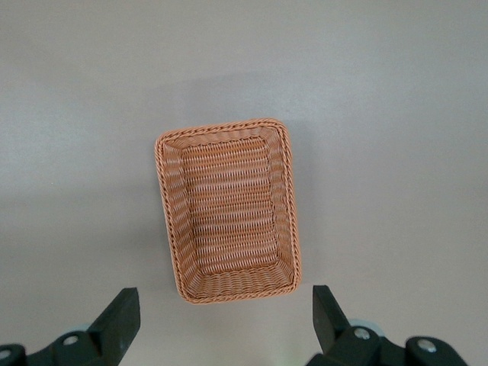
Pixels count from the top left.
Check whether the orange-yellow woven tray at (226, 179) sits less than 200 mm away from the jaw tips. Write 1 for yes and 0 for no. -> 0
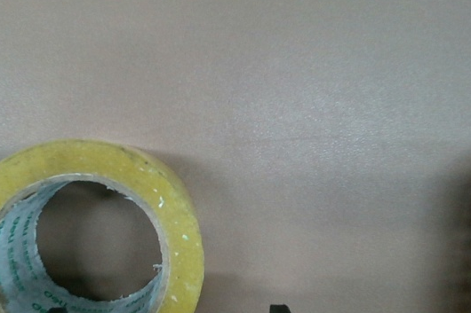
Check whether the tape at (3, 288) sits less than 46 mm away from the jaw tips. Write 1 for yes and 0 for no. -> 0
